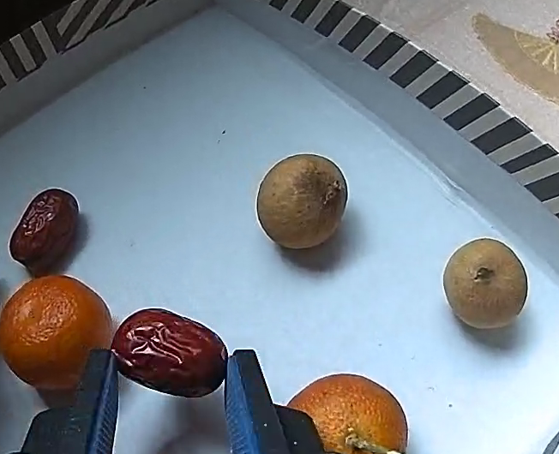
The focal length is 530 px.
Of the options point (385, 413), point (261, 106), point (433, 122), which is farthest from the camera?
point (261, 106)

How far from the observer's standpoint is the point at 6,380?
0.471ft

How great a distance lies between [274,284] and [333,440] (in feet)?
0.20

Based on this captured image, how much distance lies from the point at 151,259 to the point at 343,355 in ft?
0.22

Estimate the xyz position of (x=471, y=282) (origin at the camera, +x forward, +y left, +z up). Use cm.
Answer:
(13.3, -5.1, -1.4)

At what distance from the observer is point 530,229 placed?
0.15 m

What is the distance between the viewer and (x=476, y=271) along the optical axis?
0.435ft

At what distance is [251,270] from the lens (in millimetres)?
161

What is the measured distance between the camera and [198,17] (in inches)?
9.01

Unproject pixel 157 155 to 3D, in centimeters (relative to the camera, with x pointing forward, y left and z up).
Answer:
(18.8, 4.4, 2.6)

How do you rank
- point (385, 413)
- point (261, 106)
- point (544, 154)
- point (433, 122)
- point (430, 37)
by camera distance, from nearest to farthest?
point (385, 413) → point (544, 154) → point (433, 122) → point (261, 106) → point (430, 37)

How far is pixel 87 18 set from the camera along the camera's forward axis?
196 millimetres

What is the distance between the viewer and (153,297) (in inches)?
6.21

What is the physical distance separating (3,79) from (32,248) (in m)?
0.08

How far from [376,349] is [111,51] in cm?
16.5

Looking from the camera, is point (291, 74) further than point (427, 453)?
Yes

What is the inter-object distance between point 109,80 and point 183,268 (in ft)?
0.33

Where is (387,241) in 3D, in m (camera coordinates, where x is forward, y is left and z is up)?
(0.163, -0.034, -0.004)

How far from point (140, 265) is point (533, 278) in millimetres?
126

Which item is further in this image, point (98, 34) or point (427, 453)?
point (98, 34)

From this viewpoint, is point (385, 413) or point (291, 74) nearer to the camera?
point (385, 413)

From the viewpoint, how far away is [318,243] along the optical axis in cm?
15.5

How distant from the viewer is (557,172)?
13.5 centimetres
